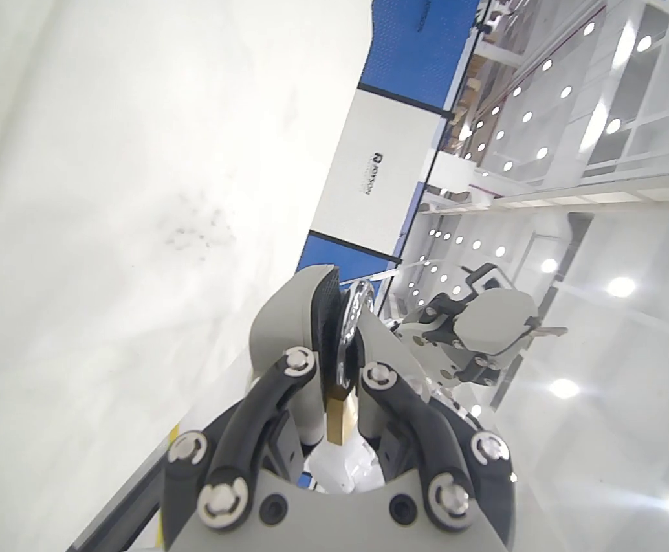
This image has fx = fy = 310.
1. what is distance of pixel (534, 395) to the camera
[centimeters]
707.7 cm
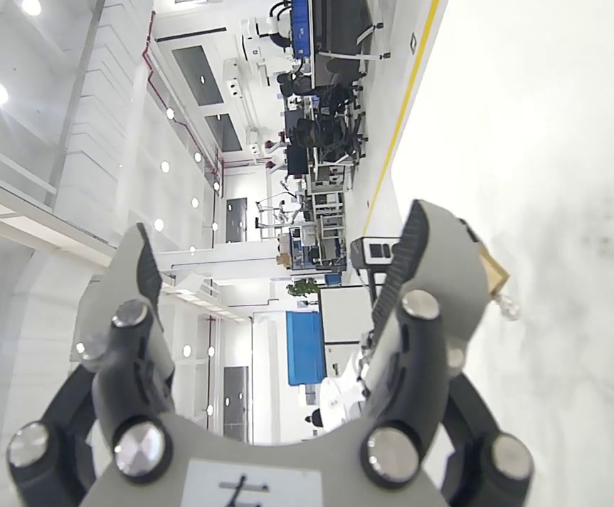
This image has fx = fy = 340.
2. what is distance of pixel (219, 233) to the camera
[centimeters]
793.9 cm
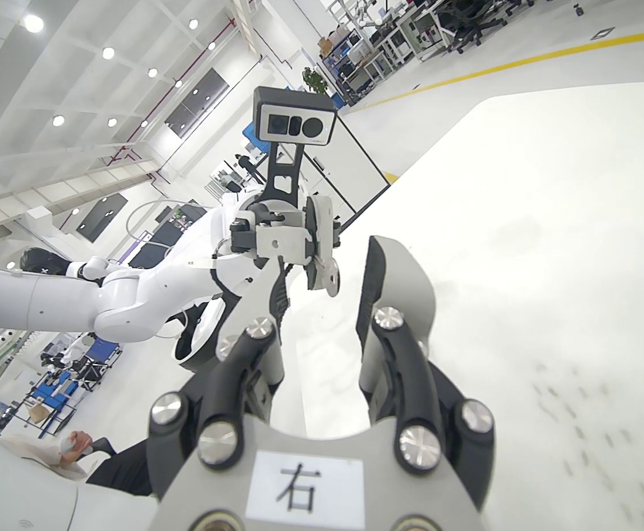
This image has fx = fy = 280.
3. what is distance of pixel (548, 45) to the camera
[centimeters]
215.6 cm
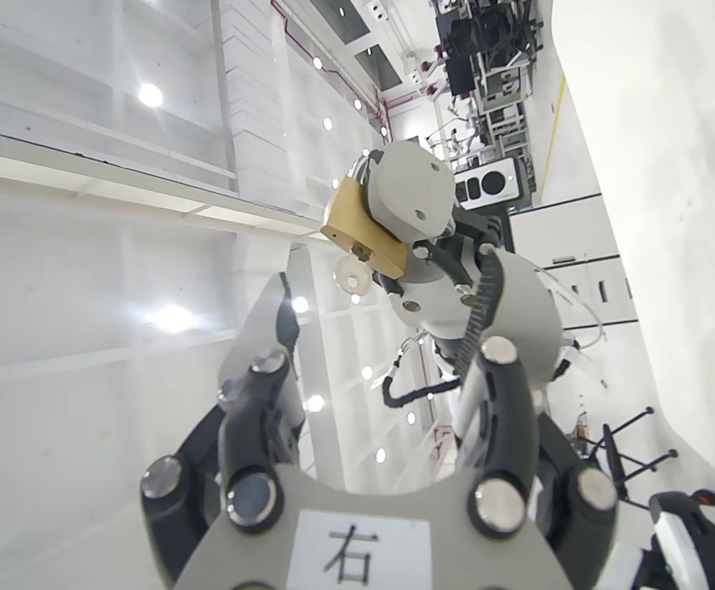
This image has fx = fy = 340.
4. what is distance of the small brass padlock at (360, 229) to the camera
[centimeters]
20.9 cm
